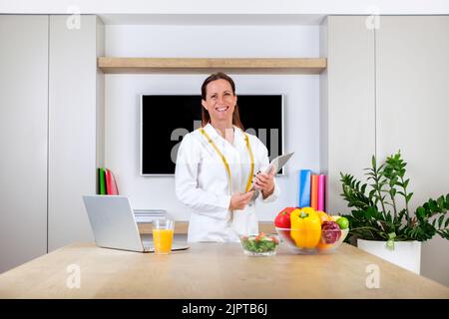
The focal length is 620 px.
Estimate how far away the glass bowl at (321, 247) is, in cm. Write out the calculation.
Edges: (275, 232), (348, 233)
Actual span: about 25.1 cm
Span in the image = sqrt((348 - 275)^2 + (233 - 232)^2) = 73 px
Depth = focal length * actual span / span in the image = 620 * 25.1 / 73 = 213.2 cm
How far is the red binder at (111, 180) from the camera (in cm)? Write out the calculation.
Edges: (109, 169), (112, 195)
Actual span: about 20.1 cm
Span in the image = sqrt((112 - 109)^2 + (195 - 169)^2) = 26 px
Depth = focal length * actual span / span in the image = 620 * 20.1 / 26 = 479.3 cm
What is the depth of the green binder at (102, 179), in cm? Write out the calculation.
Edges: (102, 167), (102, 194)
Actual span: about 20.8 cm
Span in the image = 194 - 167 = 27 px
Depth = focal length * actual span / span in the image = 620 * 20.8 / 27 = 477.6 cm
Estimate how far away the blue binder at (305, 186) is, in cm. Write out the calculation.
Edges: (305, 169), (304, 207)
Actual span: about 29.4 cm
Span in the image = sqrt((305 - 304)^2 + (207 - 169)^2) = 38 px
Depth = focal length * actual span / span in the image = 620 * 29.4 / 38 = 479.7 cm
